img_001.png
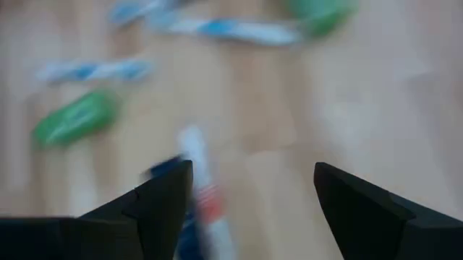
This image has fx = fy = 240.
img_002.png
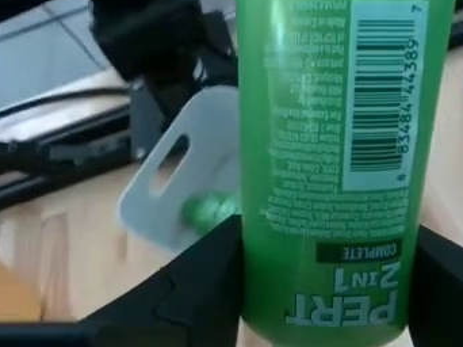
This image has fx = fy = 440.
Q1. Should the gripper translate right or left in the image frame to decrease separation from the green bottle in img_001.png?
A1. left

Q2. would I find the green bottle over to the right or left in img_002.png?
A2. right

